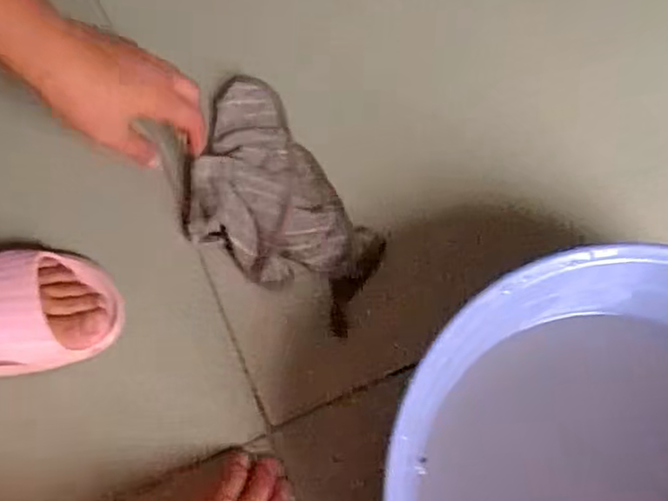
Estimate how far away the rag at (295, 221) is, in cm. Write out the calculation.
Opposite edges: (207, 141), (382, 259)
Real size ≈ 17.6 cm
Size in pixels = √((382 - 207)² + (259 - 141)²) = 211 px
Focal length ≈ 660 px
Depth = focal length × real size / size in pixels = 660 × 17.6 / 211 = 55.1 cm
